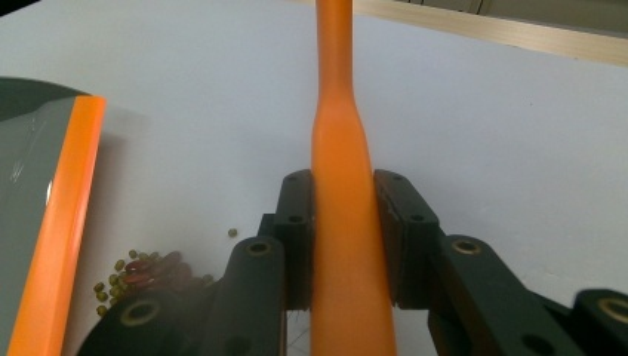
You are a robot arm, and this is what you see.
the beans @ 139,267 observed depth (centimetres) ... 16.3
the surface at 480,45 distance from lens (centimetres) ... 29.7
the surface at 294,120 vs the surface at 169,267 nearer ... surface at 169,267
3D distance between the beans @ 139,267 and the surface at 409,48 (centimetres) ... 27.8
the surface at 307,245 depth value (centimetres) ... 7.9
